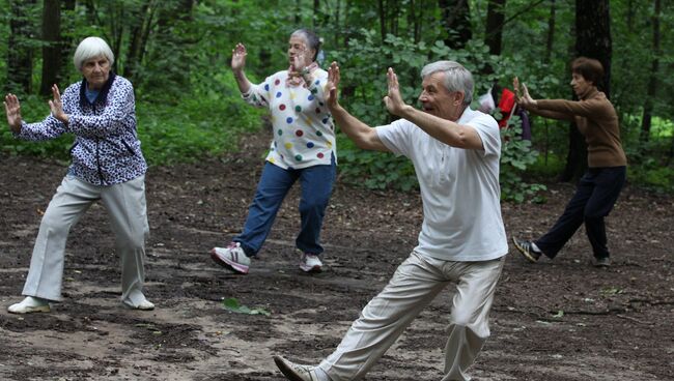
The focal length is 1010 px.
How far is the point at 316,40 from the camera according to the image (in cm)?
827

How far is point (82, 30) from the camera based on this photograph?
17766 mm

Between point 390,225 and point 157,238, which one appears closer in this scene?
point 157,238

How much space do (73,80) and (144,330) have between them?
1417 cm

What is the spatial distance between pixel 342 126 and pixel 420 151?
44cm

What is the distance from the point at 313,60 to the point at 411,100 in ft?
19.3

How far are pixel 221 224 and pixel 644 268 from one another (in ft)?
15.3

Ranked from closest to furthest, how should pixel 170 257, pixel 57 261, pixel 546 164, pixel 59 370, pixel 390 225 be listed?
1. pixel 59 370
2. pixel 57 261
3. pixel 170 257
4. pixel 390 225
5. pixel 546 164

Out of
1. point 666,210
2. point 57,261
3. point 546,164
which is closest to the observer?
point 57,261

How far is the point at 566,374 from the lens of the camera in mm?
5977

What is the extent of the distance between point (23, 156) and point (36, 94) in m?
4.02

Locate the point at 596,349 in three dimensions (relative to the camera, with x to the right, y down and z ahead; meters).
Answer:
(1.75, 1.07, 6.76)

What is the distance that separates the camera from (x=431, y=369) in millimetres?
5988

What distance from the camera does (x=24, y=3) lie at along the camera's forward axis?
1767 centimetres

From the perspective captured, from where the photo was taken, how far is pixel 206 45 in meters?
21.3

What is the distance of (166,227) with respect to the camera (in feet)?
35.9

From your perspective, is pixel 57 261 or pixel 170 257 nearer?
pixel 57 261

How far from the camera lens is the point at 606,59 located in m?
15.1

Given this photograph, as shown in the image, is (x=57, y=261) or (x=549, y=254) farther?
(x=549, y=254)

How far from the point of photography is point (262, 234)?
27.7 feet

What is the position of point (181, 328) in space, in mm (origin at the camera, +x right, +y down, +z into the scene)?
(-1012, 904, 6566)

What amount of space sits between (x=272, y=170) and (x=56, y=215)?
2.30 metres

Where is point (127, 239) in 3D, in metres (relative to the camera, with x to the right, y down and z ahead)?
(-1.41, 0.33, 6.73)
